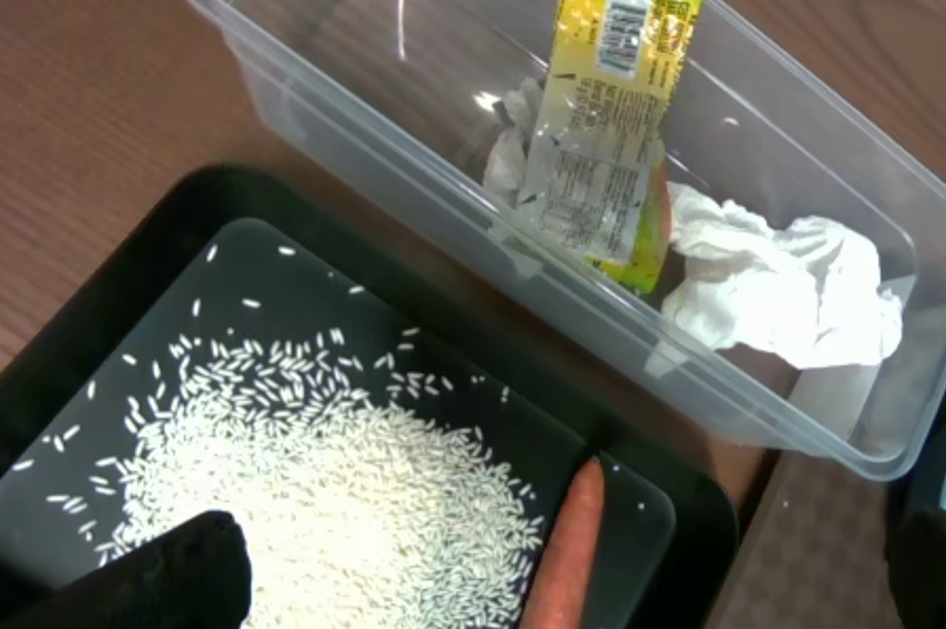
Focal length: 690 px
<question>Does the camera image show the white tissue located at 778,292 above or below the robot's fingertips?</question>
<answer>In the camera image, the white tissue located at 778,292 is above the robot's fingertips.</answer>
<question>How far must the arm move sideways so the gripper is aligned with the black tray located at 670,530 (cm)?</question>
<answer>Just about 5.1 cm right.</answer>
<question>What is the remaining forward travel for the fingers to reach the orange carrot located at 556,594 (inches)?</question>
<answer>Roughly 5.2 in ahead of the tips.</answer>
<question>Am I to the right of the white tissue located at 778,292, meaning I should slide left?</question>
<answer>no</answer>
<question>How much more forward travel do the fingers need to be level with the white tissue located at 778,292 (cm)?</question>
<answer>About 20.6 cm.</answer>
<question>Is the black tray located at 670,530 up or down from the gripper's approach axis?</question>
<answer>It's down in the gripper's frame.</answer>
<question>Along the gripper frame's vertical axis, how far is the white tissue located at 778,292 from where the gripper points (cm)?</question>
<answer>It's 5.8 cm down.</answer>
